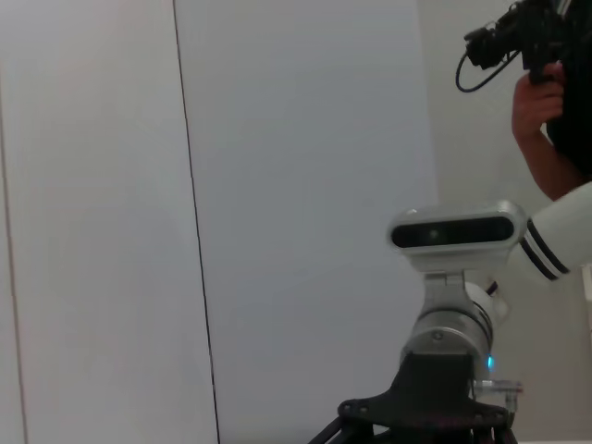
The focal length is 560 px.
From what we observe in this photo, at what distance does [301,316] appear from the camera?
84.7 cm

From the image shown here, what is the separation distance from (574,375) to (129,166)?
1.154 metres

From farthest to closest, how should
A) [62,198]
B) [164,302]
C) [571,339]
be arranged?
[571,339]
[164,302]
[62,198]

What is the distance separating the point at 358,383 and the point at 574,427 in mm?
801

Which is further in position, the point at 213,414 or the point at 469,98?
the point at 469,98

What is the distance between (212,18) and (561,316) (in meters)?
1.039

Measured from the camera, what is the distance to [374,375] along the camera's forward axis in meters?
0.831

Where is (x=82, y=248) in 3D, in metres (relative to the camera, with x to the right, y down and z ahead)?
(-0.231, 0.027, 0.632)

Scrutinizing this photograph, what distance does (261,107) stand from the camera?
870 mm

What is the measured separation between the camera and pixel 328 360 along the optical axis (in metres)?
0.840

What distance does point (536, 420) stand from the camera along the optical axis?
4.431 feet

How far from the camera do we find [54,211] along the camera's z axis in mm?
597

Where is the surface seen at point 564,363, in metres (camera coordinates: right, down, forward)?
(0.649, 0.328, 1.344)

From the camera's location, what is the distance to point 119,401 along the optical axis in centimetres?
66.5

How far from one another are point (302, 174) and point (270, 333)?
0.247 metres

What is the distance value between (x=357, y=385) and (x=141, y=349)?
32.2 centimetres

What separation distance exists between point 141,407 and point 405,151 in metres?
0.506

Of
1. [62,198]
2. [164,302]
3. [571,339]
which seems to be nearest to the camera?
[62,198]

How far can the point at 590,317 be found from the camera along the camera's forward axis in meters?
1.329

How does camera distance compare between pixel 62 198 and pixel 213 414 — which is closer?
pixel 62 198

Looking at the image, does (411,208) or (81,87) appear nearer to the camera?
(81,87)

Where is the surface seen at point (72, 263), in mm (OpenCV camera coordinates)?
(-235, 42, 614)

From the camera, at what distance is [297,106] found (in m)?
0.862
